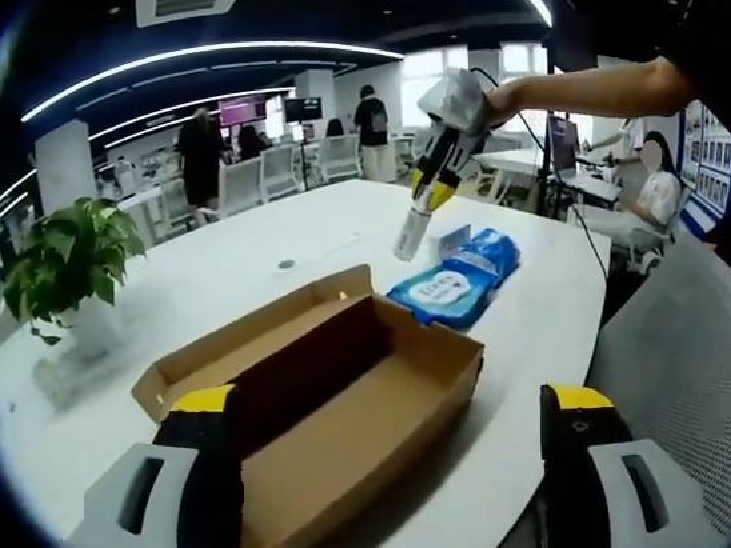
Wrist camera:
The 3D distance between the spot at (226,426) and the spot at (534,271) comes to 585mm.
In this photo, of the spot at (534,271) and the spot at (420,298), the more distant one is the spot at (534,271).
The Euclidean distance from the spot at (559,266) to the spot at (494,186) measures 1929mm.
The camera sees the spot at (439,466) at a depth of 224mm.
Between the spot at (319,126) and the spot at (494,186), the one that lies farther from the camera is the spot at (319,126).
